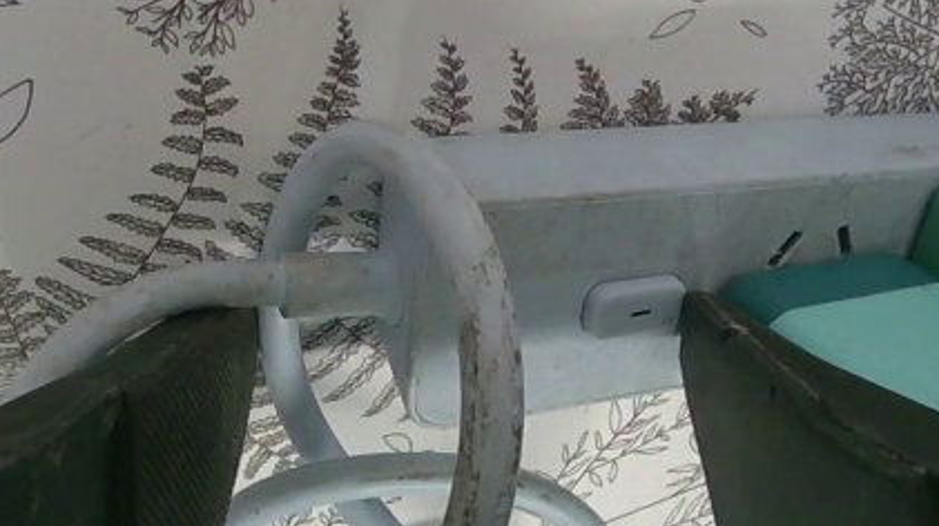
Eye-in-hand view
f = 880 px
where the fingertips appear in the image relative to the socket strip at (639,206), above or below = below
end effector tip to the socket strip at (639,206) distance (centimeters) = 3.5
